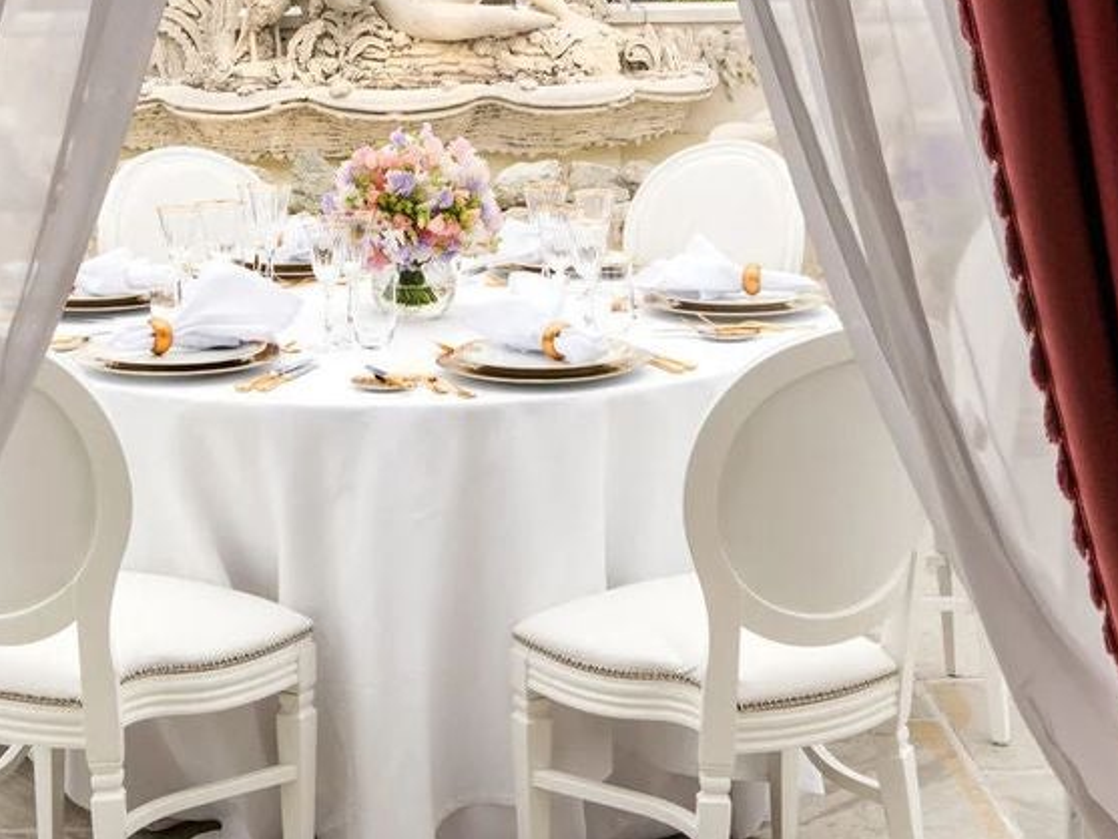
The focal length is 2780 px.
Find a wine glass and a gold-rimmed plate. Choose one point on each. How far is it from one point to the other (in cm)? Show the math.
Wine glass: at (330, 275), depth ≈ 437.2 cm
Gold-rimmed plate: at (534, 364), depth ≈ 399.8 cm
Difference across the image ≈ 32.6 cm
Depth difference = 437.2 - 399.8 = 37.4 cm
Distance = √(difference across the image² + depth difference²) = √(32.6² + 37.4²) = 49.6 cm
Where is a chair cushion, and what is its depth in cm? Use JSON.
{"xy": [137, 641], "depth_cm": 379.0}
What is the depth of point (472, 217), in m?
4.314
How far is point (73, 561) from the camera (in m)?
3.630
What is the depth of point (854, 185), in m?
2.883
